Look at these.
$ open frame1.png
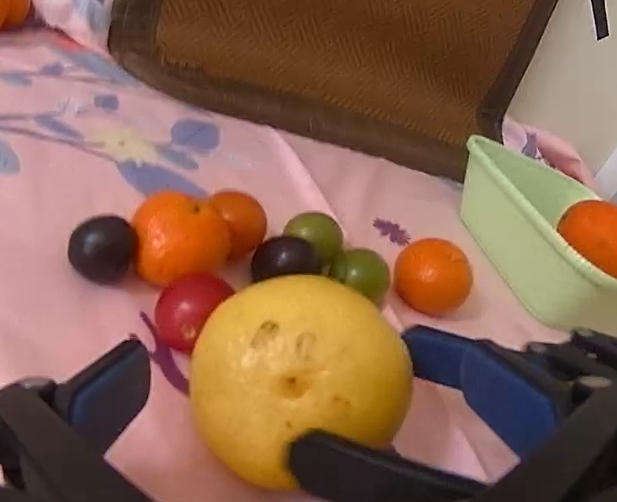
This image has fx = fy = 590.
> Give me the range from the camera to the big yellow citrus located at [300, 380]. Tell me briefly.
Depth: 14.9 centimetres.
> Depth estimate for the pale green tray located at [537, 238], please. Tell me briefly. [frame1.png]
Somewhere near 33.6 centimetres.
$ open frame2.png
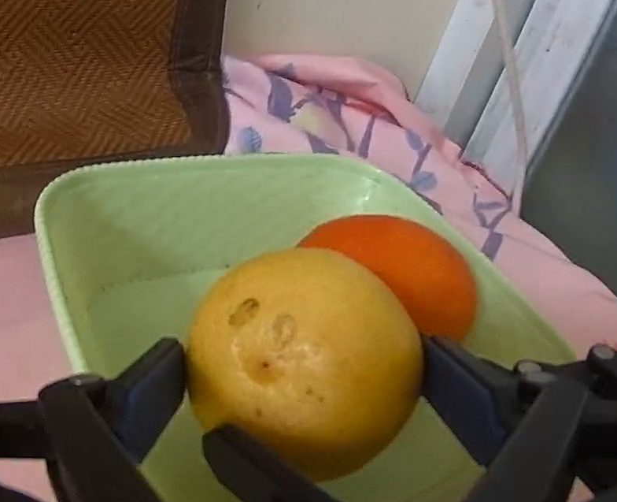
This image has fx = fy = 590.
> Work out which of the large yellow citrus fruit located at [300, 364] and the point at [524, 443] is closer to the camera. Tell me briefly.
I'd say the point at [524, 443].
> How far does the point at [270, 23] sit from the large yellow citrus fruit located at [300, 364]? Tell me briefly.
They're about 32.2 centimetres apart.
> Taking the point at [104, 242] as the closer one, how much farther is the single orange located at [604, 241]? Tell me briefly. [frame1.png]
Around 19.7 centimetres, I think.
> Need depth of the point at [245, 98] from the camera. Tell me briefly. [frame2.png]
Looks like 37.5 centimetres.
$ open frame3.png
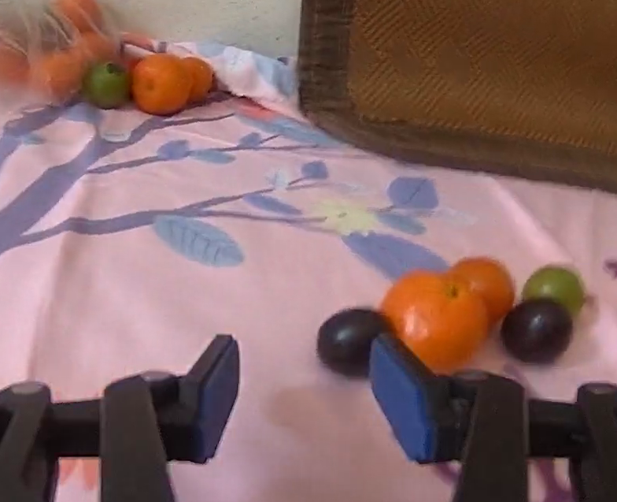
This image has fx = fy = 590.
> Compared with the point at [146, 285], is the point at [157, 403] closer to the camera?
yes
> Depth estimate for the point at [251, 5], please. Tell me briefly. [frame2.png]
Depth: 37.2 centimetres.
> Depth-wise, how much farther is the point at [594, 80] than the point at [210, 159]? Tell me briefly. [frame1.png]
The point at [594, 80] is 29.2 centimetres farther back.
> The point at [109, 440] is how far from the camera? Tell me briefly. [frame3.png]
Looks like 8.1 centimetres.
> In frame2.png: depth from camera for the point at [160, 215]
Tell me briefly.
Estimated at 24.4 centimetres.
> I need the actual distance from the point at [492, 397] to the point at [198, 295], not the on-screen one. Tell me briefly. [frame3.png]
It comes to 14.1 centimetres.
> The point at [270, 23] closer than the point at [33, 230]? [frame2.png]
no
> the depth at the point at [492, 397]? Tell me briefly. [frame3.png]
About 9.5 centimetres.
